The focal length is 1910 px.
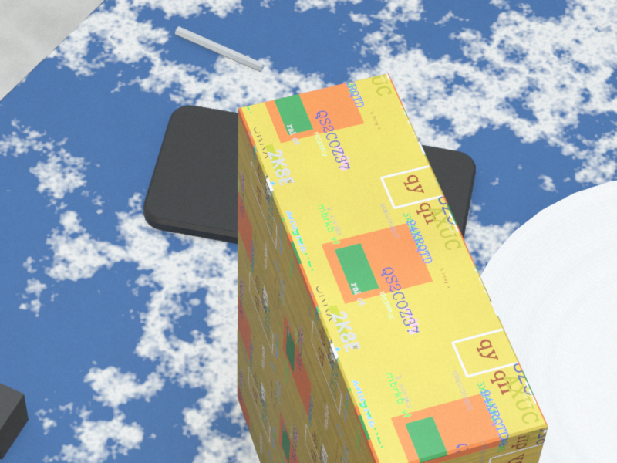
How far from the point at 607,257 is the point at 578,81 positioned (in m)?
0.111

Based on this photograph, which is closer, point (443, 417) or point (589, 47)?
point (443, 417)

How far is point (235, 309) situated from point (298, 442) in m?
0.153

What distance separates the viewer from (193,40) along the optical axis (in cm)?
93.2

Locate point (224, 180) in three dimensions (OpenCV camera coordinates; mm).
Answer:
(-38, -24, 877)

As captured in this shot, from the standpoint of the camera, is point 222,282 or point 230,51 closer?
point 222,282

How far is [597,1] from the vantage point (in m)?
0.959

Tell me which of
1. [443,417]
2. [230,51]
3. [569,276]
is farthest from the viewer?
[230,51]

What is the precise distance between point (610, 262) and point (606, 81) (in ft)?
0.373

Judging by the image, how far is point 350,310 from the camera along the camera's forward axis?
0.611m

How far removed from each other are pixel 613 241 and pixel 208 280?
18.3 centimetres

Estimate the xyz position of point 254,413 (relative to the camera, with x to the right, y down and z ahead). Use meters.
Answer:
(-0.022, 0.075, 0.785)

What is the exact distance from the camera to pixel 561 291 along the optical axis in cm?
84.6

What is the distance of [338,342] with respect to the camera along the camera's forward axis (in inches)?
23.77

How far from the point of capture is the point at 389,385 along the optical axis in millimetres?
595

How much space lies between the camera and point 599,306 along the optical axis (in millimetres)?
848

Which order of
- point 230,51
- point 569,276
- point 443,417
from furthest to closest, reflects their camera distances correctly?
1. point 230,51
2. point 569,276
3. point 443,417

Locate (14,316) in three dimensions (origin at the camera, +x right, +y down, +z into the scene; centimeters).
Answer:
(-13.0, 3.8, 84.0)

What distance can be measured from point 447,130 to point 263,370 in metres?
0.215

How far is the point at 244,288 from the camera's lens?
2.414ft

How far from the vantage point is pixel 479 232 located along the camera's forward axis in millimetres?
874

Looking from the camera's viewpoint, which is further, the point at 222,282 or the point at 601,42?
the point at 601,42

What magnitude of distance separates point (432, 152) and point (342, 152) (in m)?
0.247
